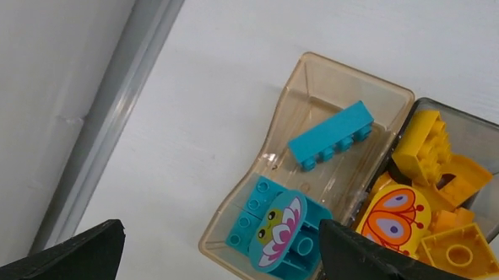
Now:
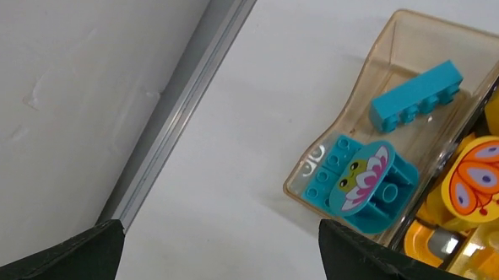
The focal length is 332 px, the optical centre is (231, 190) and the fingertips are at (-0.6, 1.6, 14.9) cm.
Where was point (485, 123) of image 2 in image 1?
[395, 165]
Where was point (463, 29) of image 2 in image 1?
[368, 75]
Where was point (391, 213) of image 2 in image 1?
[308, 265]
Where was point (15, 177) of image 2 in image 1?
out of view
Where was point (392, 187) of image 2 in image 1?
[307, 240]
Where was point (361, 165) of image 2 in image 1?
[278, 216]
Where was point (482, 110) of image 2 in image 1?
[391, 156]
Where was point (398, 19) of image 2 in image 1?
[308, 61]
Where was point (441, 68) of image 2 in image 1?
[353, 109]
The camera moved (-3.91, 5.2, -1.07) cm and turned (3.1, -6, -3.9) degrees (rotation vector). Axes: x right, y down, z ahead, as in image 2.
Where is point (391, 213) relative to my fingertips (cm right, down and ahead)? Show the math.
Same point in image 1: (308, 265)
Lens distortion: small
With the camera's turn undone = (308, 265) rotated by (-3.1, 6, 3.9) degrees = (341, 293)
Shift in y = 293 - 213 = 80 px
Pixels from centre = 293 - 190 = 103 px
Depth = (focal length * move down - pixels from centre * move ahead) / shift = (332 * 5.2 - 103 * (-1.07)) / 80 = (1726.4 - (-110.21)) / 80 = 1836.61 / 80 = 23.0 cm
Right of the camera = (x - centre x) * depth / focal length = (391 - 231) * 23.0 / 332 = 11.1 cm
Down from the camera = (y - centre y) * depth / focal length = (213 - 190) * 23.0 / 332 = 1.6 cm
Offset = (right, down, depth) - fingertips = (11.1, 1.6, 23.0) - (-0.6, 1.6, 14.9) = (11.7, 0.0, 8.1) cm
Would the fingertips close on that exact spot? no
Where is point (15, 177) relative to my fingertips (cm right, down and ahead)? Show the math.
Same point in image 1: out of view, so can't triangulate
Depth ≈ 31.3 cm
Right of the camera ≈ -20.6 cm
Down from the camera ≈ -1.2 cm
Offset = (right, down, depth) - fingertips = (-20.6, -1.2, 31.3) - (-0.6, 1.6, 14.9) = (-20.0, -2.8, 16.4) cm
Would the fingertips close on that exact spot? no
